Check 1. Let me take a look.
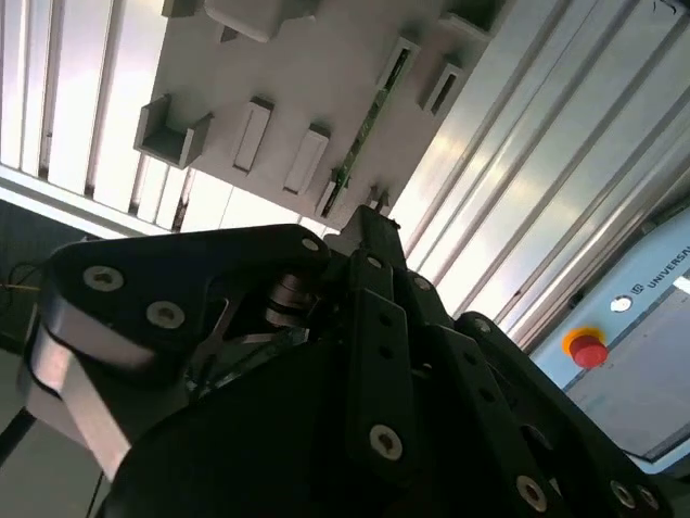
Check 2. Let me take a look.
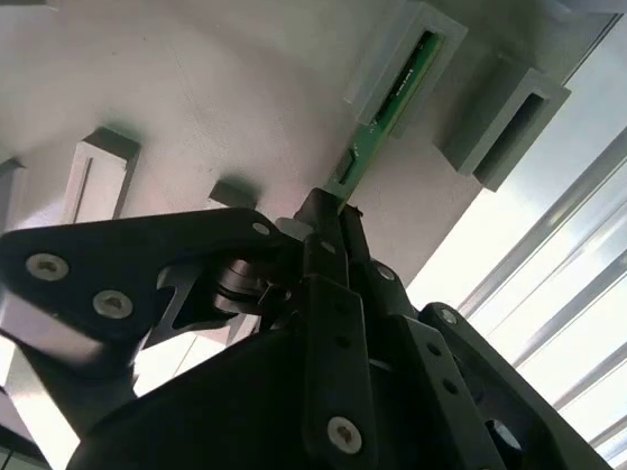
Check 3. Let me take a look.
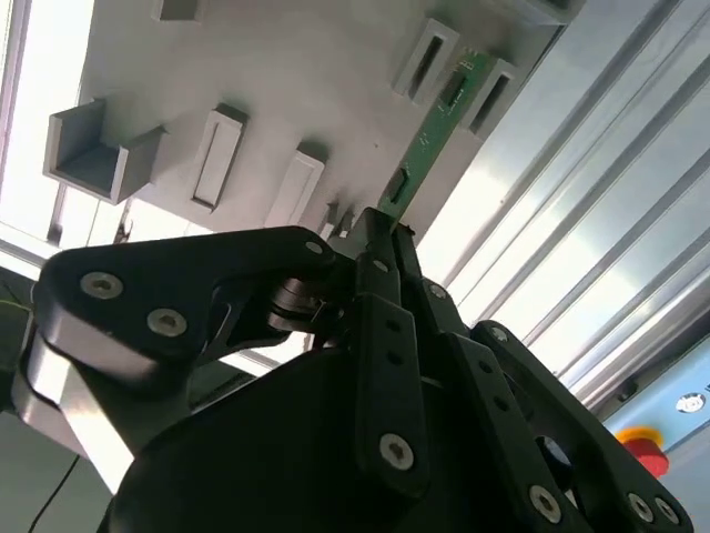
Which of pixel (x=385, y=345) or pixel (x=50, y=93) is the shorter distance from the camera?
Pixel (x=385, y=345).
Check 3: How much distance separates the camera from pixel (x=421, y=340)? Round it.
5in.
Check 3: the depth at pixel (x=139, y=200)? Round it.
11in.
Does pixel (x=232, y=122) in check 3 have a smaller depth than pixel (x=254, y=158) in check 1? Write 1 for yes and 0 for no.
1
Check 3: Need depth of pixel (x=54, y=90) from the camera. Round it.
9in.
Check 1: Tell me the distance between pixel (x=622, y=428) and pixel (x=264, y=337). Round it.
20in.
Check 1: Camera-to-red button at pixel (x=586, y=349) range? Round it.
15in.
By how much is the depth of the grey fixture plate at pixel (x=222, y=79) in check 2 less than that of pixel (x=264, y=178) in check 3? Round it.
4in.
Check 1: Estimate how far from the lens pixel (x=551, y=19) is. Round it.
11in.
